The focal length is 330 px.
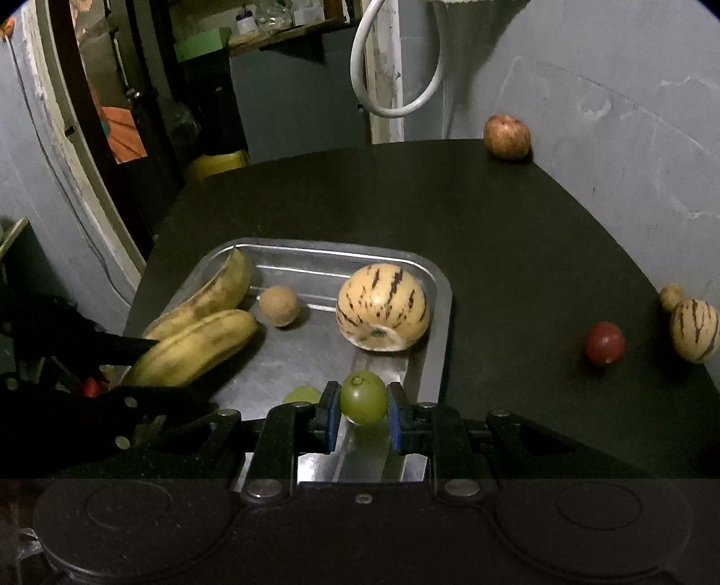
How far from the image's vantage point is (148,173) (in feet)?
3.919

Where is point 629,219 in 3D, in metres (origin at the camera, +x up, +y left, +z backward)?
(0.091, -0.264, -0.250)

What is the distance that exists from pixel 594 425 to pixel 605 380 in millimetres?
36

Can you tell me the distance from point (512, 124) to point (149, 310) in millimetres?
448

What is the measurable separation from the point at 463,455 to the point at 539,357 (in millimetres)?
163

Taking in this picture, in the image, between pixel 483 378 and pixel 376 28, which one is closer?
pixel 483 378

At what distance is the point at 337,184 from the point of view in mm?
354

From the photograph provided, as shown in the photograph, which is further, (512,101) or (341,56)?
(341,56)

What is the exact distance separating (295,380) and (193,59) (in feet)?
6.217

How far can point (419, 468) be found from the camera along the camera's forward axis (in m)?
0.146

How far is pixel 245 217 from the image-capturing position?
1.075ft

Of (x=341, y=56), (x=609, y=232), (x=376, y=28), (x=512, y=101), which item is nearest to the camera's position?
(x=609, y=232)

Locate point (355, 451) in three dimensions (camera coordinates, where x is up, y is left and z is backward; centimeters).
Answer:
(-7.7, 0.5, -17.2)

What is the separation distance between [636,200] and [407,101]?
1.719 feet

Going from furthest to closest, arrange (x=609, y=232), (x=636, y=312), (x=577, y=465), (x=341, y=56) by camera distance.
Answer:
(x=341, y=56) > (x=609, y=232) > (x=636, y=312) > (x=577, y=465)

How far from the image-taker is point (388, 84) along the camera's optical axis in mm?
578

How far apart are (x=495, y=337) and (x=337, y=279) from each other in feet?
0.405

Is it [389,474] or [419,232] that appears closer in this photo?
[389,474]

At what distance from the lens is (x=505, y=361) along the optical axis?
20.1 cm

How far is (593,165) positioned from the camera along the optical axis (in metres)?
0.278

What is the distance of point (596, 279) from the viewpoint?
24.1cm

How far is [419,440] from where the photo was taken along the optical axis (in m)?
0.097

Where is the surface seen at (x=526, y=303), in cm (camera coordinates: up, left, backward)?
(0.5, -12.1, -23.0)
